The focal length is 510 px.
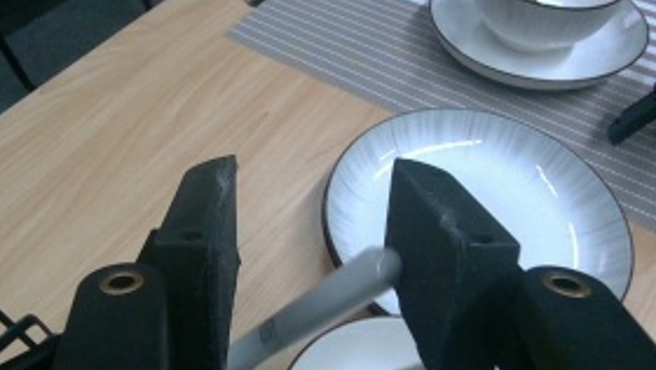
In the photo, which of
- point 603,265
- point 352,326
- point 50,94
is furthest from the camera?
point 50,94

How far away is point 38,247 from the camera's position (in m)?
0.33

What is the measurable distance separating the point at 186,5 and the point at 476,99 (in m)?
0.30

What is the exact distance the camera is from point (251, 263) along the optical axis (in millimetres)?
336

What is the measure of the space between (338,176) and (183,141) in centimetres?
14.0

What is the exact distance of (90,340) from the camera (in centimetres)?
5.7

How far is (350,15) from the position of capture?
1.675 feet

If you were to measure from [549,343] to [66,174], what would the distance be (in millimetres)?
387

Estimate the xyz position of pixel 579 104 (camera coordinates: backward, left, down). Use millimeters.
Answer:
(-443, -204, -66)

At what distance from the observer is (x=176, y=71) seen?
451mm

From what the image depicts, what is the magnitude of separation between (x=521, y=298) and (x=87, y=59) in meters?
0.48

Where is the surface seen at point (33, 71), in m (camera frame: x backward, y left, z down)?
(-1.327, 0.819, -0.317)

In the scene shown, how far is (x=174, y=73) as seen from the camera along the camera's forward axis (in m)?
0.45

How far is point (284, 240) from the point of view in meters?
0.35

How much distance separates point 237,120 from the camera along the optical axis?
41.6 cm

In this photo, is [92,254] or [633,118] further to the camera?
[633,118]

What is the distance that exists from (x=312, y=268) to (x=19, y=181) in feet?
0.78

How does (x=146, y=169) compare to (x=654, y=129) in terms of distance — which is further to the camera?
(x=654, y=129)

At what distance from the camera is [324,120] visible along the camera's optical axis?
0.42 meters

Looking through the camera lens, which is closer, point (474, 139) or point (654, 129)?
point (474, 139)

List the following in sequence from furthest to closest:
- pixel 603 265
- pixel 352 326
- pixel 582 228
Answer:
pixel 582 228 > pixel 603 265 > pixel 352 326

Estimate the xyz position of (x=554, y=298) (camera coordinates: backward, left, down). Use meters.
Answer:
(-0.071, -0.029, 0.015)
